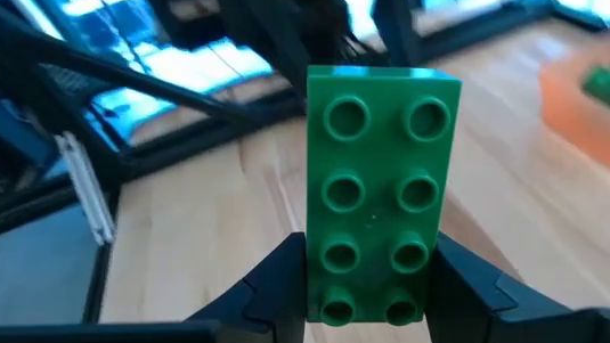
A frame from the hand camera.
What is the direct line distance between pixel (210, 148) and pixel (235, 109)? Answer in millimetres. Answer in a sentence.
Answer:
Between pixel (210, 148) and pixel (235, 109), the distance is 76 millimeters.
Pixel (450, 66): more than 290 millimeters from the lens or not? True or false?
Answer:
true
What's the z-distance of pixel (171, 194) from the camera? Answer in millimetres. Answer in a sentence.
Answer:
The distance between the lens and pixel (171, 194) is 524 millimeters.
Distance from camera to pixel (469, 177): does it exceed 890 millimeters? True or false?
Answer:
false
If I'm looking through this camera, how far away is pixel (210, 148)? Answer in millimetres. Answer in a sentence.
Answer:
Pixel (210, 148) appears at a camera distance of 575 millimeters.
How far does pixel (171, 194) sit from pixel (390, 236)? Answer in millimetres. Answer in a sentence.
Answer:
The real-world distance between pixel (390, 236) and pixel (171, 194) is approximately 483 millimeters.
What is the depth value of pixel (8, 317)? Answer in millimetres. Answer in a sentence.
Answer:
The estimated depth of pixel (8, 317) from the camera is 443 millimeters.
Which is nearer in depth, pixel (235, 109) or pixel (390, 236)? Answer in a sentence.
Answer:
Of pixel (235, 109) and pixel (390, 236), nearest the camera position is pixel (390, 236).
